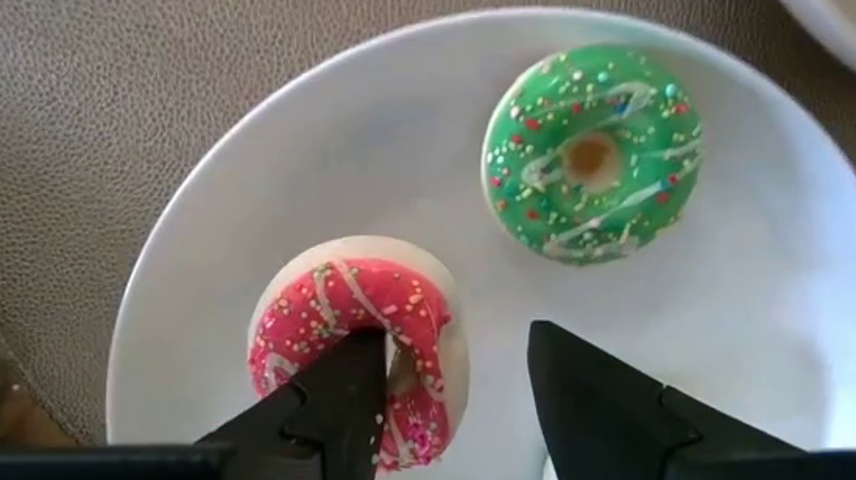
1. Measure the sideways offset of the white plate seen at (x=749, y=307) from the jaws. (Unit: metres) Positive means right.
0.083
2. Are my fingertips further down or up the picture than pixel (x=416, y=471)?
up
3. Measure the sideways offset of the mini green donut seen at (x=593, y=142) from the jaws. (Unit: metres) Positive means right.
0.029
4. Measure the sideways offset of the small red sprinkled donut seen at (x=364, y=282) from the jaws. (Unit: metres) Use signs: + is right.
-0.021
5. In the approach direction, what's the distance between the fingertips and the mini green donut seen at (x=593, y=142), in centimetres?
2.1
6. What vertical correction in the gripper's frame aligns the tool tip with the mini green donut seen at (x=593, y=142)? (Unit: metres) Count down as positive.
-0.041
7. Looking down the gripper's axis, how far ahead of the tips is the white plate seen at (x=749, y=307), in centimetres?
3.2
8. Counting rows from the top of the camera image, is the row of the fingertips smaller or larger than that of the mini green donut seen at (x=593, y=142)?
larger
